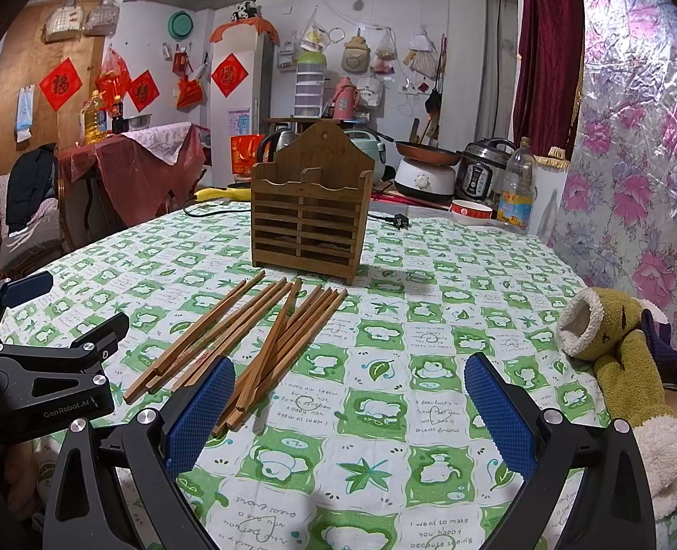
Prompt: Is the surface at (528, 98) more in the foreground than the surface at (420, 390)?
Response: no

Prompt: which one is more distant the surface at (471, 100) or the surface at (418, 183)
Use a full sentence.
Response: Of the two, the surface at (471, 100) and the surface at (418, 183), the farther is the surface at (471, 100).

Prompt: Estimate the distance between the camera and the surface at (334, 49). A rough figure will do. Use a full sentence.
Response: The surface at (334, 49) lies at roughly 2.0 metres from the camera.

Prompt: distance camera the surface at (425, 58)
A rough figure will do. Use a full sentence.
Response: The photo places the surface at (425, 58) at a depth of 1.8 metres.

Prompt: what depth is the surface at (439, 136) at
A rough figure will do. Use a full sentence.
Response: The depth at the surface at (439, 136) is 2.0 metres.

Prompt: I want to know how far the surface at (471, 100) is from the surface at (425, 58). A rough figure will do. Use a full sentence.
Response: The distance from the surface at (471, 100) to the surface at (425, 58) is 0.6 metres.

